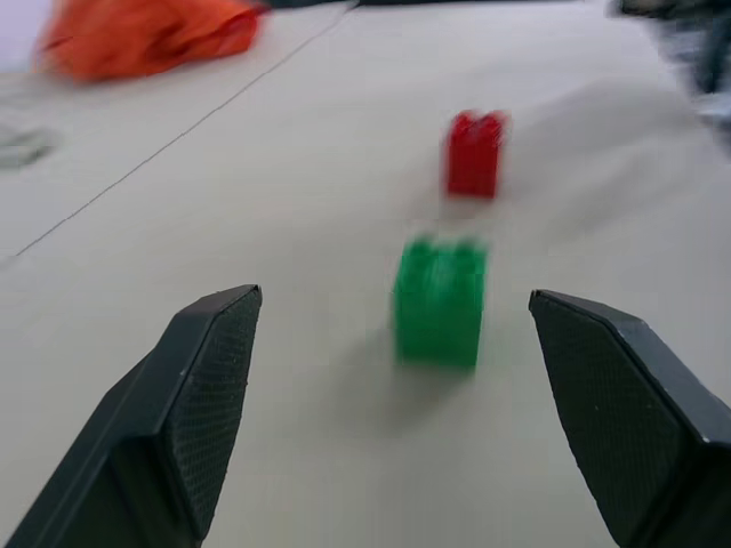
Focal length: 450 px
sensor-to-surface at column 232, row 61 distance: 595 millimetres.
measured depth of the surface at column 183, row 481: 61 millimetres.
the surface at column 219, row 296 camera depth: 89 millimetres.
